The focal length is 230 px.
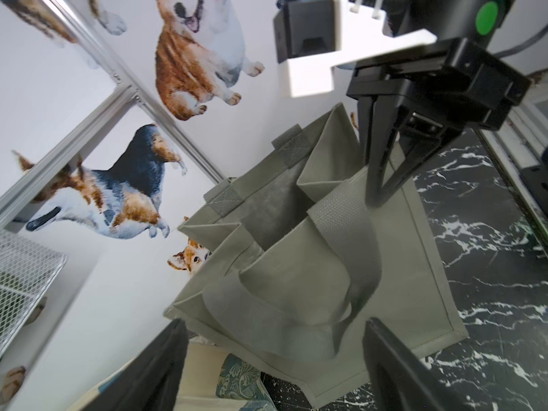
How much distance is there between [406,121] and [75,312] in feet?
1.975

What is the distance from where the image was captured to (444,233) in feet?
1.331

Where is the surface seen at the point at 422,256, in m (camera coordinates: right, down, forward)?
(0.150, 0.048, 0.231)

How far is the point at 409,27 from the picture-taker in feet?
0.511

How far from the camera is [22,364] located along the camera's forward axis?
0.378 metres

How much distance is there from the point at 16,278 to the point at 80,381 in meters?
0.246

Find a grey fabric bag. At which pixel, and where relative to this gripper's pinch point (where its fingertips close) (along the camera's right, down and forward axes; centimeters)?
(311, 266), offset (3.1, 0.2, 10.6)

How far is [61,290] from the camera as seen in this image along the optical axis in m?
0.435

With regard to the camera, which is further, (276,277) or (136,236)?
(136,236)

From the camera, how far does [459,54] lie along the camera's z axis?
11.9 cm

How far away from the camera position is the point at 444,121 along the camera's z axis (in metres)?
0.160

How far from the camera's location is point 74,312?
444 mm

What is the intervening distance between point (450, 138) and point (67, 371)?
2.118ft

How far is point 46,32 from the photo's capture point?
0.486m

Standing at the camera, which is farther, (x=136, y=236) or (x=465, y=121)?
(x=136, y=236)

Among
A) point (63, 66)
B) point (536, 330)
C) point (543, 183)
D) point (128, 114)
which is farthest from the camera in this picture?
point (128, 114)

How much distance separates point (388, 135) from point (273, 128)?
535 millimetres

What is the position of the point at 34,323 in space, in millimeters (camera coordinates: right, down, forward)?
(-405, 188, 399)

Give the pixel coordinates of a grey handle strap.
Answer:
[293, 334]
